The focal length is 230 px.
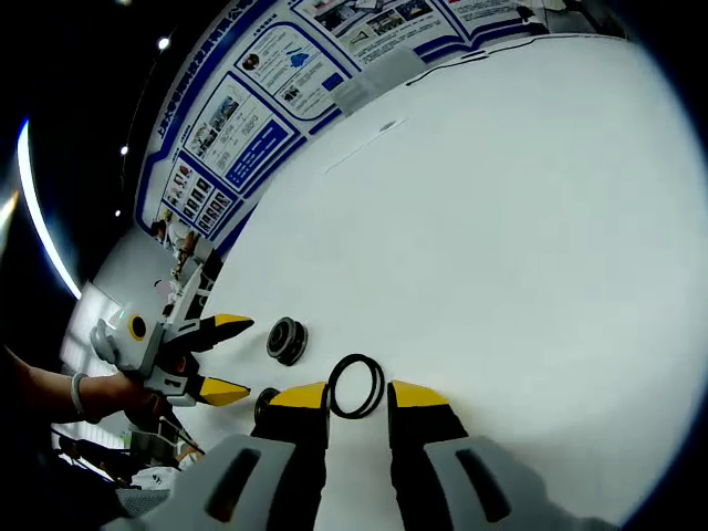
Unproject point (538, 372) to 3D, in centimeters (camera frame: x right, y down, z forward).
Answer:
(8.5, 4.7, 8.0)

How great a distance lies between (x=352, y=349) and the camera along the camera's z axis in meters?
0.167

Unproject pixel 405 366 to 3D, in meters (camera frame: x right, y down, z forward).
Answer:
(0.028, 0.056, 0.132)

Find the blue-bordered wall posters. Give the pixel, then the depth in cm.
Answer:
(249, 105), 170.4 cm

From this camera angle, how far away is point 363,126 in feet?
1.878

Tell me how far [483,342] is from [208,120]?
293.4 cm

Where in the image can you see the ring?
(333, 389)

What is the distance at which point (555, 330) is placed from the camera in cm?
8.3

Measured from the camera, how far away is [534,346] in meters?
0.088

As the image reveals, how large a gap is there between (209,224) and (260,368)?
364.0 centimetres

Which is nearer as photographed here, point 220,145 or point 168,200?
point 220,145

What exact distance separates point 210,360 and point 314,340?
29.9 centimetres

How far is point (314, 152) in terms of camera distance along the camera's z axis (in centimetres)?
77.3

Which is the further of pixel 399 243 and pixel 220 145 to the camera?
pixel 220 145

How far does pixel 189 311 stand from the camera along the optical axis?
1.710 meters

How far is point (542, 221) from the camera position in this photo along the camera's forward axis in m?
0.116

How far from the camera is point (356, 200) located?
303 millimetres

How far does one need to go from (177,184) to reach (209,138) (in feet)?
3.309

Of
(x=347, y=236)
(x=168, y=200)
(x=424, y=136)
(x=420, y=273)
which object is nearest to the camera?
(x=420, y=273)
